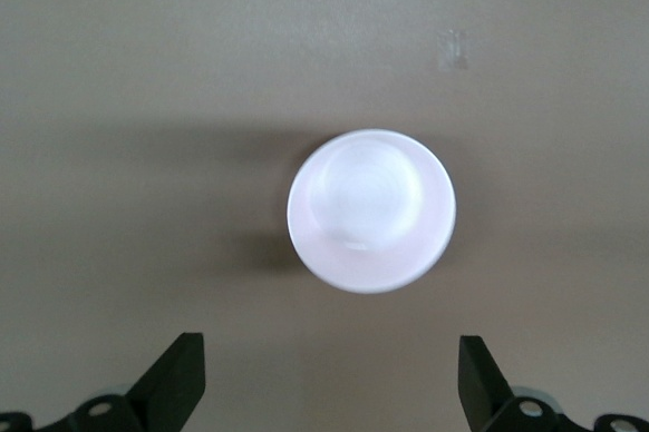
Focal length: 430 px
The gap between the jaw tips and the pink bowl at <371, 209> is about eighteen centimetres.
